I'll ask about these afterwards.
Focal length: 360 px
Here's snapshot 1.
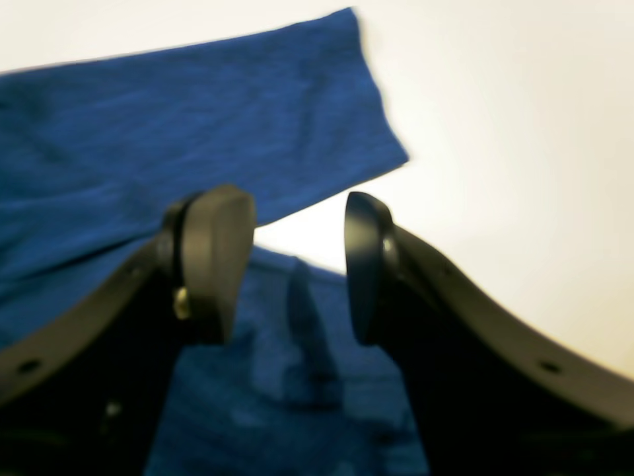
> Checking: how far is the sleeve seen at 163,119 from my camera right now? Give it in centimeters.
It's 19.3 centimeters away.
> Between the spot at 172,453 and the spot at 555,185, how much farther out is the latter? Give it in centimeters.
It's 4.5 centimeters deeper.
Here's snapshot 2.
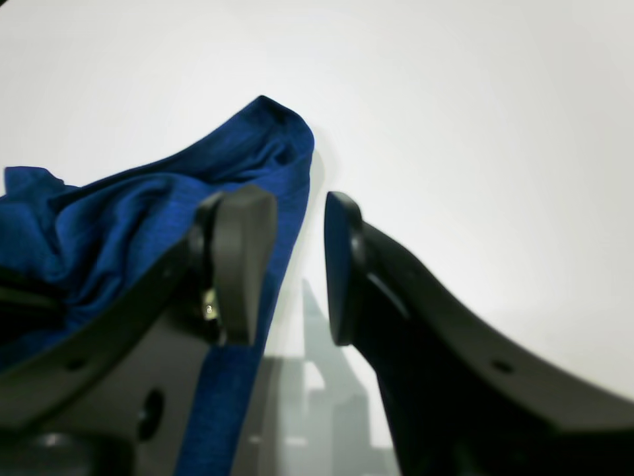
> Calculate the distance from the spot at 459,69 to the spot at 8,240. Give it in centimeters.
I get 30.0 centimeters.
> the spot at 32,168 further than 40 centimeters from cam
no
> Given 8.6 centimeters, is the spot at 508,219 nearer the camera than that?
no
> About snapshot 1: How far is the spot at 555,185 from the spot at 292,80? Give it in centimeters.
I get 17.2 centimeters.
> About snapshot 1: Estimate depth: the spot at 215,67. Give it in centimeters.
It's roughly 19.8 centimeters from the lens.
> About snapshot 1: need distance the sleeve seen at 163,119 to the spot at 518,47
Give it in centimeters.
Just about 21.7 centimeters.
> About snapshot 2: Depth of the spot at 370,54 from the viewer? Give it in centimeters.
About 24.3 centimeters.
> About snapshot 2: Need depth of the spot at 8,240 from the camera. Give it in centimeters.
21.6 centimeters.
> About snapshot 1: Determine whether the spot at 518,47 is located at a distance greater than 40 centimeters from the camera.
no
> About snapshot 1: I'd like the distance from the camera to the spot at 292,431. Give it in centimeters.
18.7 centimeters, roughly.
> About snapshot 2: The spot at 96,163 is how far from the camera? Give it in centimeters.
The depth is 25.0 centimeters.
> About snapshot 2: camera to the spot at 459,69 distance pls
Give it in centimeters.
Approximately 23.2 centimeters.
